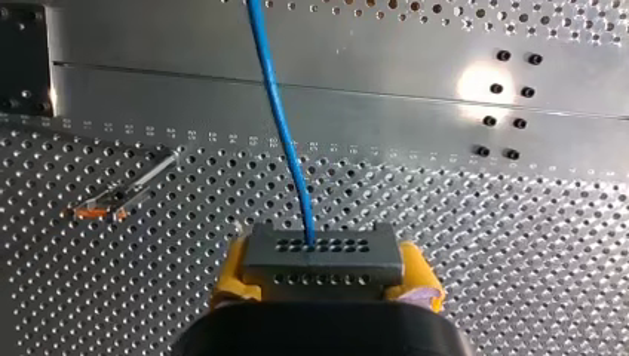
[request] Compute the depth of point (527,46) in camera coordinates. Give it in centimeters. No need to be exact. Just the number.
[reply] 41
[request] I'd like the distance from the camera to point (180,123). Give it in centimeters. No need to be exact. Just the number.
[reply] 43
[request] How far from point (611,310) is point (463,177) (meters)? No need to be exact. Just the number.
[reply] 0.24
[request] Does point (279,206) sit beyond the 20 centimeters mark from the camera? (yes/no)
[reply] yes
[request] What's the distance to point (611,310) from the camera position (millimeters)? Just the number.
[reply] 499
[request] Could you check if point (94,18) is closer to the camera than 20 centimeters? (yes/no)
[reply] no
